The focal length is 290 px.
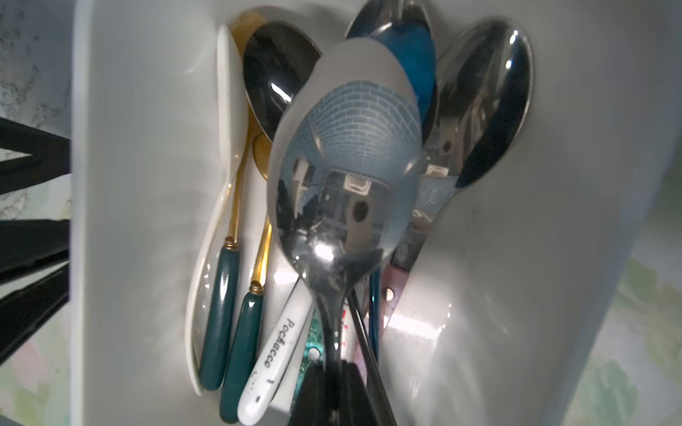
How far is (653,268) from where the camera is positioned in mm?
138

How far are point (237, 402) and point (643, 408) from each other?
20.6 cm

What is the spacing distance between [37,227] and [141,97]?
51mm

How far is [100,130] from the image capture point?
0.087 m

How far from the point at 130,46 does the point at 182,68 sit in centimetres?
2.1

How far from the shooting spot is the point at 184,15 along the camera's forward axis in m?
0.095

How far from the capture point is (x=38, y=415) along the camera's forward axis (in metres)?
0.210

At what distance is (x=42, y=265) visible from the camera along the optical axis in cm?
8.7

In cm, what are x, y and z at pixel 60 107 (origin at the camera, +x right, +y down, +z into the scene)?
(-17.3, -6.1, 16.3)

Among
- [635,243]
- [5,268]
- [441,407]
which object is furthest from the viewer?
[441,407]

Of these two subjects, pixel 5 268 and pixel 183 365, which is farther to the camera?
pixel 183 365

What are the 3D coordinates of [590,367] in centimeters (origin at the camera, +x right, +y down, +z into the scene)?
(12.2, 7.1, 15.0)

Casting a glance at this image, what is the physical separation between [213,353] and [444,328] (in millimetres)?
126

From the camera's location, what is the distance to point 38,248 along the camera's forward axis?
0.085 meters

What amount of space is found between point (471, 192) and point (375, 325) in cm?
7.3

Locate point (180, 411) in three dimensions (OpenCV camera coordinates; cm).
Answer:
(-9.4, 10.7, 16.1)

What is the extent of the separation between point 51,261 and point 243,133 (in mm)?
80

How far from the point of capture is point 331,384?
0.082 meters

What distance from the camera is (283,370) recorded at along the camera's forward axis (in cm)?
14.9

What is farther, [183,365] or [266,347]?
[183,365]

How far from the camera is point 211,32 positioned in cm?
10.6

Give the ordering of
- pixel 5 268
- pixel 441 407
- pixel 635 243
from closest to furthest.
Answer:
1. pixel 5 268
2. pixel 635 243
3. pixel 441 407

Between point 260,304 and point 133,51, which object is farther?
point 260,304
